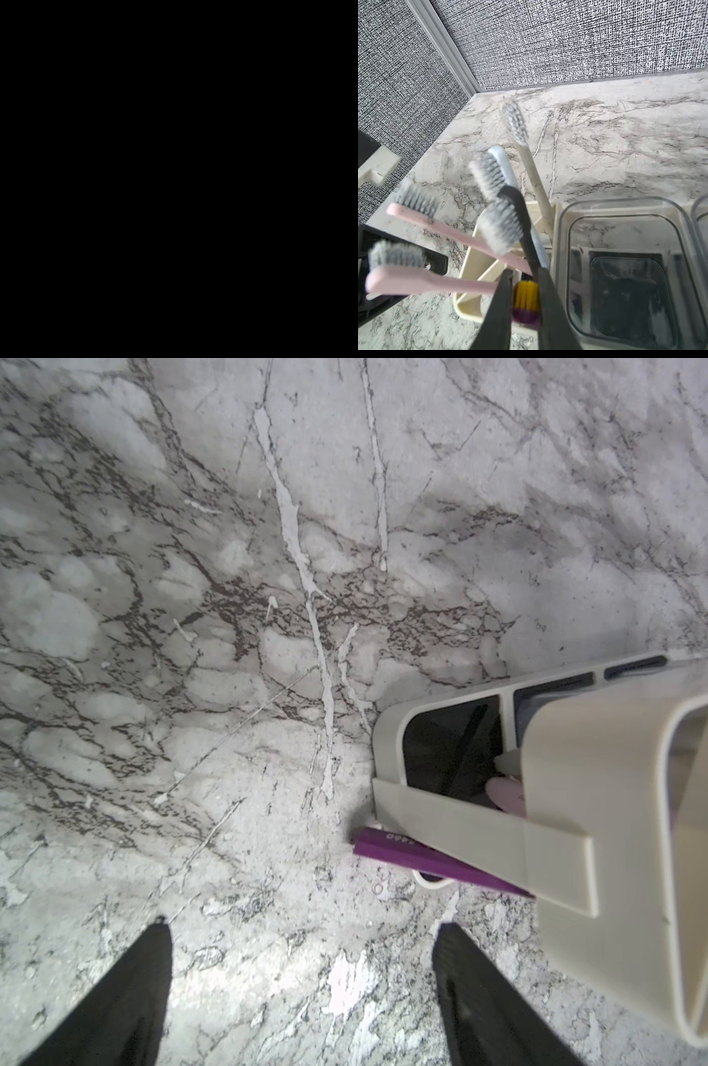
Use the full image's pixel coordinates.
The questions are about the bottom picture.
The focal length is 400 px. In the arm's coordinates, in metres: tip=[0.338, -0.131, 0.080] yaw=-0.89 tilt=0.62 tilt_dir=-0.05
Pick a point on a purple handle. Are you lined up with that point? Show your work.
Purple handle: at (423, 854)
Spot straight below the gripper: (222, 850)
Gap right in the picture ≈ 0.073 m
Gap up in the picture ≈ -0.002 m
Picture right, in the arm's axes = (cos(yaw), sin(yaw)) = (cos(-0.89), sin(-0.89)) = (0.629, -0.777)
Picture up, in the arm's axes = (-sin(yaw), cos(yaw)) = (0.777, 0.629)
Move = gap right * picture right + gap up * picture up = 0.073 * (0.629, -0.777) + (-0.002) * (0.777, 0.629) = (0.044, -0.058) m
Goal = tip + move = (0.338, -0.131) + (0.044, -0.058) = (0.382, -0.189) m
Length of the move = sqrt(0.044^2 + (-0.058)^2) = 0.073 m
Lined up (within 0.02 m)? 0.073 >= 0.02, so no
